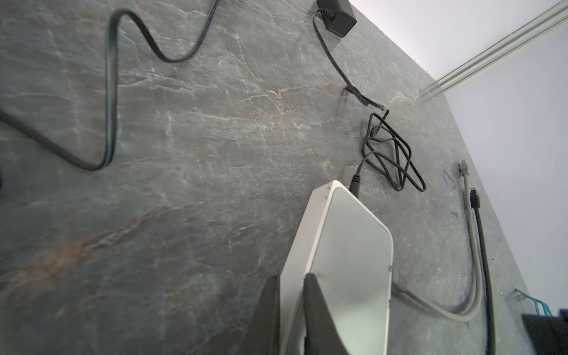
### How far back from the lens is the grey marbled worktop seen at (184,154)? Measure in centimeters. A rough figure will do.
11 cm.

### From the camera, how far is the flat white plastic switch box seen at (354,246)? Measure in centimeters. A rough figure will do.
13 cm.

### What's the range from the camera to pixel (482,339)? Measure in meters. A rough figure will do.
0.23 m.

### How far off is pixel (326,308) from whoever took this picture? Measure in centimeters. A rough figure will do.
7 cm.

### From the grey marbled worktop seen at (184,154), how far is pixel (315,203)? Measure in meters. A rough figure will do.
0.08 m.

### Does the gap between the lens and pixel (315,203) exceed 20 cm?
No.

